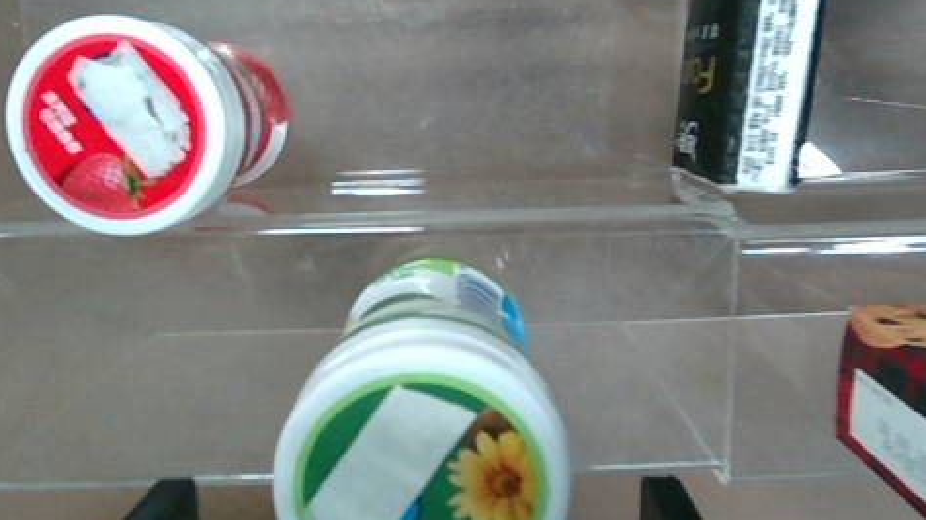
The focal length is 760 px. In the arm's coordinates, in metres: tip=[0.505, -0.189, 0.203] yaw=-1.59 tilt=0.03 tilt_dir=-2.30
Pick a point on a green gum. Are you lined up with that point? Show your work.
Green gum: pixel (422, 464)
Spot straight below the gripper: (422, 486)
Gap right in the picture ≈ 0.001 m
Gap up in the picture ≈ 0.015 m
Picture right, in the arm's axes = (cos(yaw), sin(yaw)) = (cos(-1.59), sin(-1.59)) = (-0.019, -1.000)
Picture up, in the arm's axes = (-sin(yaw), cos(yaw)) = (1.000, -0.019)
Move = gap right × picture right + gap up × picture up = 0.001 × (-0.019, -1.000) + 0.015 × (1.000, -0.019) = (0.015, -0.001) m
Goal = tip + move = (0.505, -0.189) + (0.015, -0.001) = (0.520, -0.190) m
Distance to move = √(0.015² + (-0.001)²) = 0.015 m
Lined up (within 0.02 m)? 0.015 < 0.02, so yes
